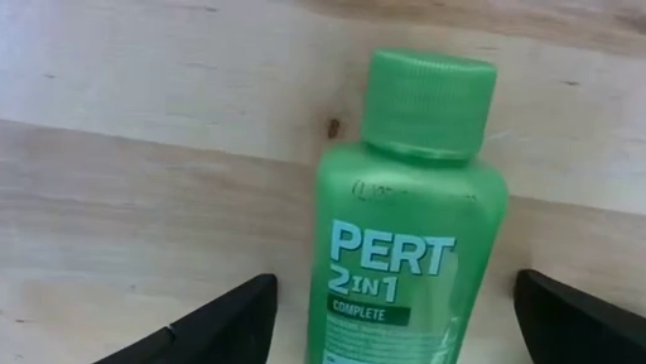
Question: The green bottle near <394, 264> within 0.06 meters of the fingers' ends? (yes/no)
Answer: yes

